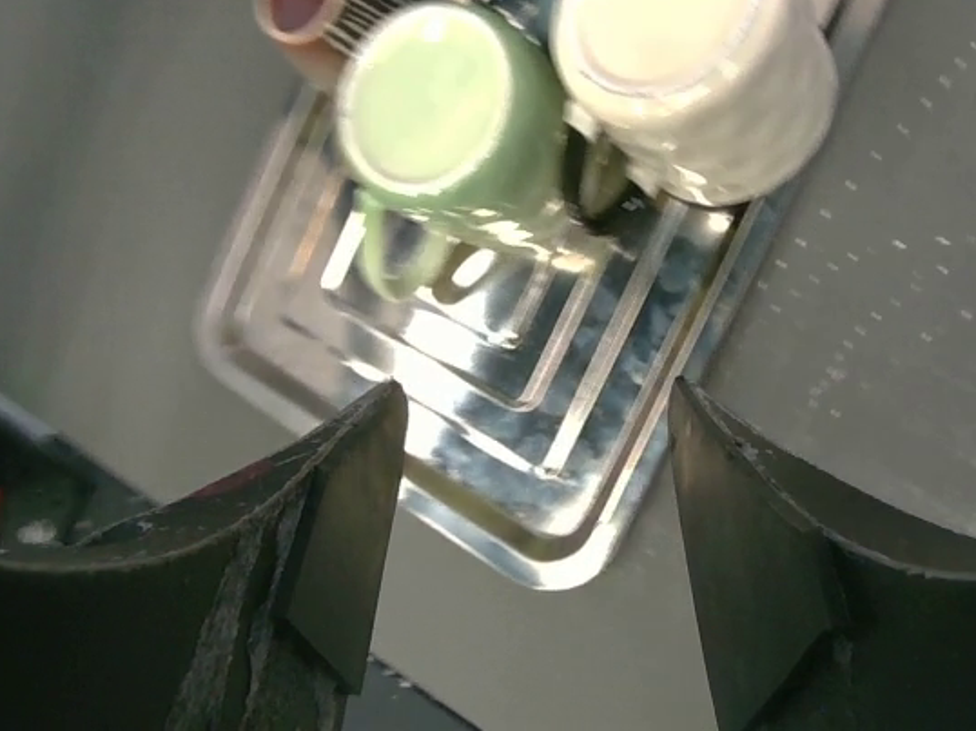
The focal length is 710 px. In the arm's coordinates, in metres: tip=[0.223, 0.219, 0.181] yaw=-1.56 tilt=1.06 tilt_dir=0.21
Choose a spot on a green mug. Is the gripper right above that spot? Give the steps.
Green mug: pixel (450, 106)
Going straight down, the gripper lands at: (675, 405)
Gap right in the picture ~ -0.062 m
Gap up in the picture ~ 0.105 m
Picture right, in the arm's axes = (cos(yaw), sin(yaw)) = (cos(-1.56), sin(-1.56)) = (0.011, -1.000)
Picture up, in the arm's axes = (-sin(yaw), cos(yaw)) = (1.000, 0.011)
Move = gap right * picture right + gap up * picture up = -0.062 * (0.011, -1.000) + 0.105 * (1.000, 0.011) = (0.104, 0.063) m
New position = tip + move = (0.223, 0.219) + (0.104, 0.063) = (0.327, 0.282) m
Length of the move = sqrt(0.104**2 + 0.063**2) = 0.122 m
Lined up (within 0.02 m)? 0.122 >= 0.02, so no
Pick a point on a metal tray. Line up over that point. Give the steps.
Metal tray: pixel (574, 550)
Going straight down, the gripper lands at: (675, 405)
Gap right in the picture ~ -0.046 m
Gap up in the picture ~ -0.064 m
Picture right, in the arm's axes = (cos(yaw), sin(yaw)) = (cos(-1.56), sin(-1.56)) = (0.011, -1.000)
Picture up, in the arm's axes = (-sin(yaw), cos(yaw)) = (1.000, 0.011)
Move = gap right * picture right + gap up * picture up = -0.046 * (0.011, -1.000) + (-0.064) * (1.000, 0.011) = (-0.065, 0.045) m
New position = tip + move = (0.223, 0.219) + (-0.065, 0.045) = (0.158, 0.264) m
Length of the move = sqrt((-0.065)**2 + 0.045**2) = 0.079 m
Already lined up (within 0.02 m)? 0.079 >= 0.02, so no
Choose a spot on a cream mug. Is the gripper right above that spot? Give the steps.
Cream mug: pixel (692, 15)
Going straight down, the gripper lands at: (675, 405)
Gap right in the picture ~ 0.024 m
Gap up in the picture ~ 0.122 m
Picture right, in the arm's axes = (cos(yaw), sin(yaw)) = (cos(-1.56), sin(-1.56)) = (0.011, -1.000)
Picture up, in the arm's axes = (-sin(yaw), cos(yaw)) = (1.000, 0.011)
Move = gap right * picture right + gap up * picture up = 0.024 * (0.011, -1.000) + 0.122 * (1.000, 0.011) = (0.122, -0.023) m
New position = tip + move = (0.223, 0.219) + (0.122, -0.023) = (0.345, 0.196) m
Length of the move = sqrt(0.122**2 + (-0.023)**2) = 0.124 m
Lined up (within 0.02 m)? 0.124 >= 0.02, so no
